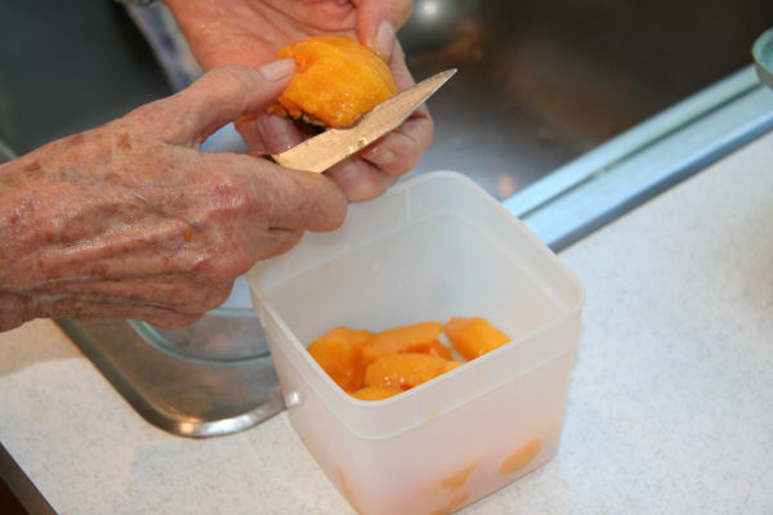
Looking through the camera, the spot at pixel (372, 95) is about 55 centimeters away.
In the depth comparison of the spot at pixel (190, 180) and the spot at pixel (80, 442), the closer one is the spot at pixel (190, 180).
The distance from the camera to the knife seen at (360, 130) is 54 centimeters.
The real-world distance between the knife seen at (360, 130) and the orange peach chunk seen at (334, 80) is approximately 3 centimeters.
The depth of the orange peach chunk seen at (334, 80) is 55 centimeters.
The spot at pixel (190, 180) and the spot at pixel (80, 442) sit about 17 centimeters from each other.
